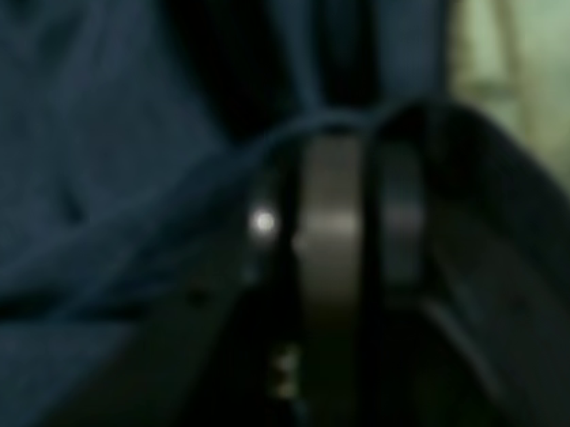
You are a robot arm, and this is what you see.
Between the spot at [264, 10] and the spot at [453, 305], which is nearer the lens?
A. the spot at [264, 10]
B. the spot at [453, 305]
B. the spot at [453, 305]
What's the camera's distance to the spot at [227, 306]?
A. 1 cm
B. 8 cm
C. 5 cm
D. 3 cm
B. 8 cm
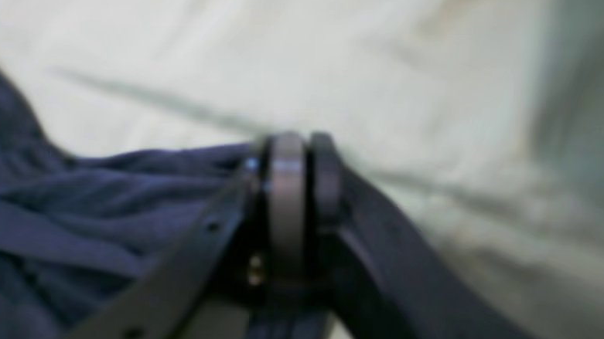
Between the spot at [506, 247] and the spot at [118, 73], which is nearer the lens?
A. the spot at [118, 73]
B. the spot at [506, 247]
B. the spot at [506, 247]
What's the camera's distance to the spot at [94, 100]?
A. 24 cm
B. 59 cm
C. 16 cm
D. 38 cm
A. 24 cm
